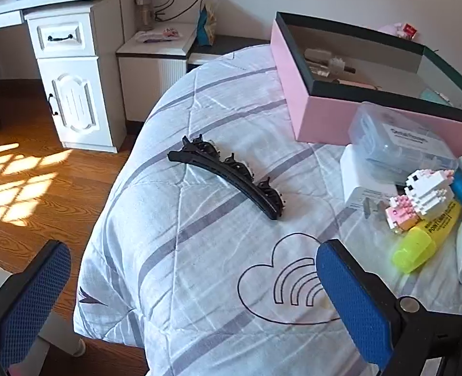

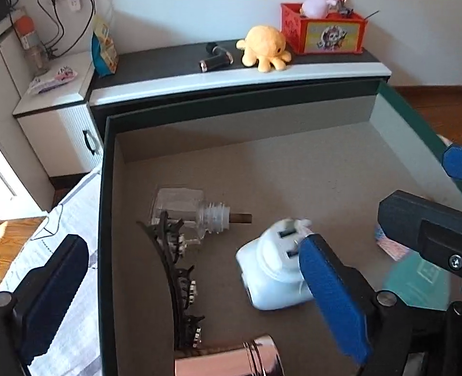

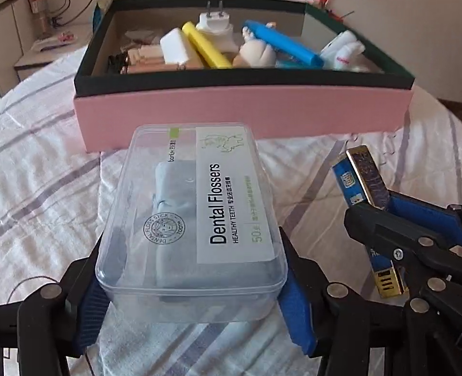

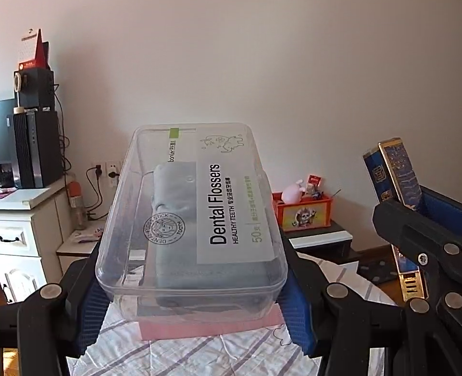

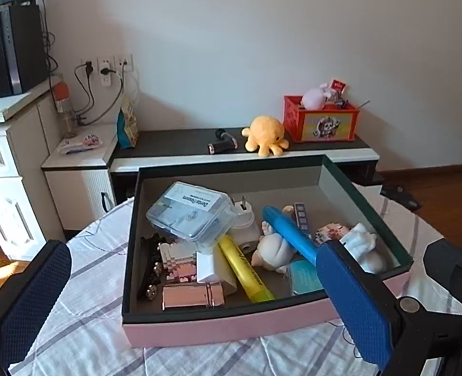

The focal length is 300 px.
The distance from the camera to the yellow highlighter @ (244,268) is 28.6 cm.
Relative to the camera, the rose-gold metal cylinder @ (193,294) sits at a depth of 24.5 cm.
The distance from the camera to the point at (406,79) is 146.5 cm.
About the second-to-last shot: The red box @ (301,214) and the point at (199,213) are 151.3 cm apart.
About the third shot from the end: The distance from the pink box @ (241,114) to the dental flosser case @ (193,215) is 12.3 cm.
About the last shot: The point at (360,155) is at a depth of 124.9 cm.
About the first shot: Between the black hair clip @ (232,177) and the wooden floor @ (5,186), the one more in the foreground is the black hair clip.
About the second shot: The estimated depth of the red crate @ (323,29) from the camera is 101.5 cm.
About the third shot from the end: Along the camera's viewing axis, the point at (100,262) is 8.7 cm out.
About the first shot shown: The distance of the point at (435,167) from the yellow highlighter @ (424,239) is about 5.3 cm.
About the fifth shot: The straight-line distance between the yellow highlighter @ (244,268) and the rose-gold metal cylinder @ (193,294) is 6.2 cm.
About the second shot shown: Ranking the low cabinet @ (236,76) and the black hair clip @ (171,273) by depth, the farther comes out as the low cabinet.
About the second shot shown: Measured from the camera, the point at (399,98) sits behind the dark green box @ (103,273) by 10.2 cm.
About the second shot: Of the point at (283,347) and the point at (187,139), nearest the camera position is the point at (283,347).
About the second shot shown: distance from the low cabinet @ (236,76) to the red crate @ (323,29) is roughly 43.1 cm
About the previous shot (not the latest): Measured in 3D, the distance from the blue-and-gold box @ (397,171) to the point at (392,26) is 214.9 cm.
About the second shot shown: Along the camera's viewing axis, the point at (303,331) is 17.5 cm out.
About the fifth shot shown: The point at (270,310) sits 23.3 cm from the camera.
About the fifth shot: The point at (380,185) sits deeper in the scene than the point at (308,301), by 107.8 cm.
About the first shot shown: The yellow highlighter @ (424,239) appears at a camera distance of 16.7 cm.
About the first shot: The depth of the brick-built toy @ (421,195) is 16.3 cm.
